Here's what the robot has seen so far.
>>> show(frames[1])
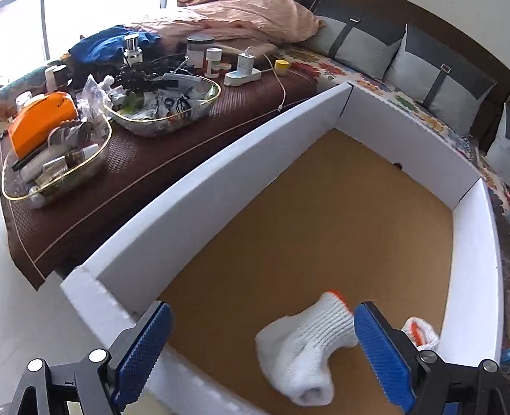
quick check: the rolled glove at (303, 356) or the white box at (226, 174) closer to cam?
I'd say the rolled glove.
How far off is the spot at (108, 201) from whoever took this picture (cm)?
Its depth is about 35.6 centimeters.
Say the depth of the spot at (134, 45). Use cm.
46.1 centimeters.
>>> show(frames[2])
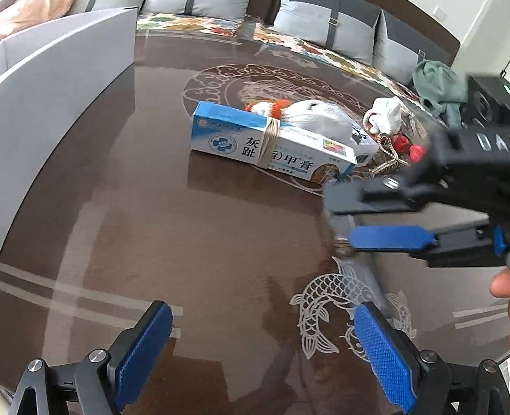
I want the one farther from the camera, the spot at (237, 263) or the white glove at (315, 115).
The white glove at (315, 115) lies farther out.
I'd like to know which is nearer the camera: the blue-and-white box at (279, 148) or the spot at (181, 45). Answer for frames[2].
I'd say the blue-and-white box at (279, 148).
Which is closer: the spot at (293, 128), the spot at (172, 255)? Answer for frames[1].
The spot at (172, 255) is closer.
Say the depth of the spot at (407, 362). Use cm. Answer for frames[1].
It's about 5.7 centimeters away.
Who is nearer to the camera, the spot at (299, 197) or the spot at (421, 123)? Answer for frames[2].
The spot at (299, 197) is closer.
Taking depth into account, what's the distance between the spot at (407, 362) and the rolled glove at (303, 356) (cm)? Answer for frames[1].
Best guess: 11.5 centimeters.
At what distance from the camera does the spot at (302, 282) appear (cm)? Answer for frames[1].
Estimated at 23.9 centimeters.
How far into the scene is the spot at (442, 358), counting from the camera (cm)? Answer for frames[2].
Roughly 14.7 centimeters from the viewpoint.
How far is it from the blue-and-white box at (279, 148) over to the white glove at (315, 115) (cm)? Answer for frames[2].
That's roughly 4.7 centimeters.
